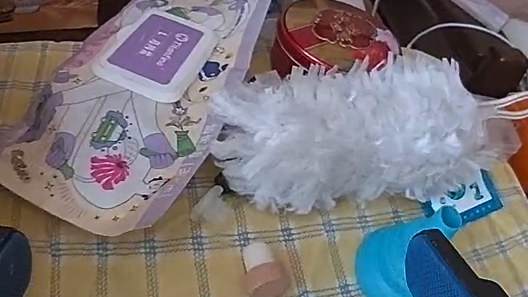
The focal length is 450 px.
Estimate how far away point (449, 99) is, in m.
0.28
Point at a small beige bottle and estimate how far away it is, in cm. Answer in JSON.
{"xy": [264, 274], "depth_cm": 24.1}
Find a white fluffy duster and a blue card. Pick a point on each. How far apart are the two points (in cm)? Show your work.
White fluffy duster: at (351, 129), depth ≈ 26.6 cm
Blue card: at (468, 197), depth ≈ 31.3 cm
Offset in the image plane ≈ 13.2 cm
Depth offset = 31.3 - 26.6 = 4.7 cm
Distance = sqrt(offset in the image plane^2 + depth offset^2) = sqrt(13.2^2 + 4.7^2) = 14.0 cm
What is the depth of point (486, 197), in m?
0.32
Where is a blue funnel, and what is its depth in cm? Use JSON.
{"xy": [388, 274], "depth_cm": 24.6}
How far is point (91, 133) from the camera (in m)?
0.28
